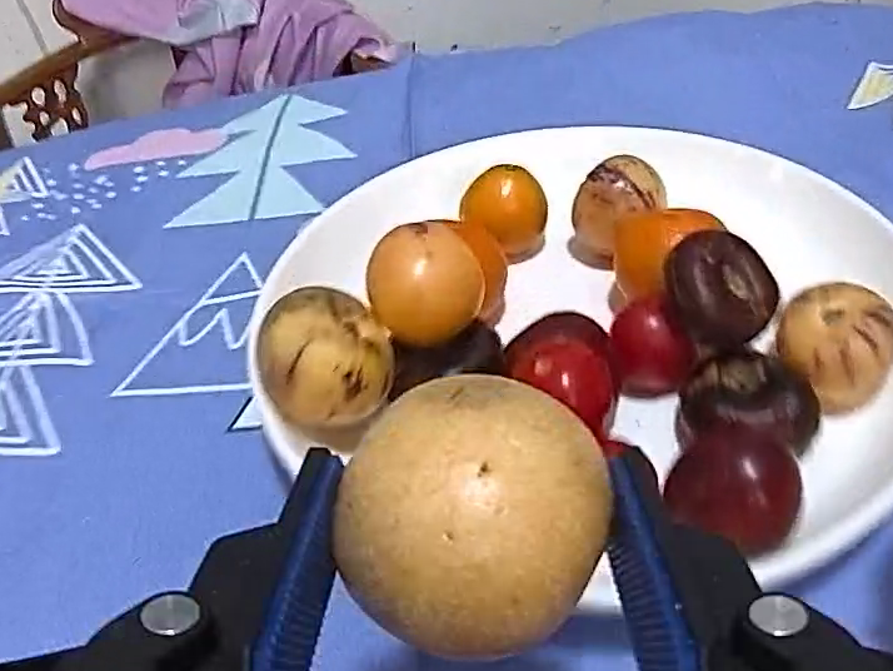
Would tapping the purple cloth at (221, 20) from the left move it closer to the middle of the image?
Yes
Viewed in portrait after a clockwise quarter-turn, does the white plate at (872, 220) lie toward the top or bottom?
Bottom
